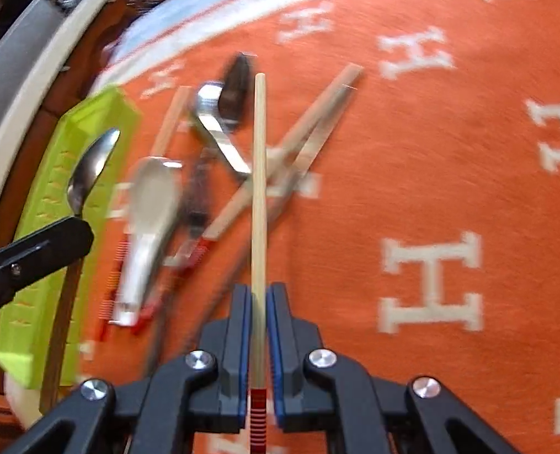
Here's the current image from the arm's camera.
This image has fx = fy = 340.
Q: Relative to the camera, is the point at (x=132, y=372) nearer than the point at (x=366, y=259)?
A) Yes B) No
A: B) No
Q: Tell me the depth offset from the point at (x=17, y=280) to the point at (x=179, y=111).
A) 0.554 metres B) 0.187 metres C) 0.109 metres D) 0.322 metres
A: B) 0.187 metres
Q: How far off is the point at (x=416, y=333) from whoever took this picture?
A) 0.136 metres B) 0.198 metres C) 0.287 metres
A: A) 0.136 metres
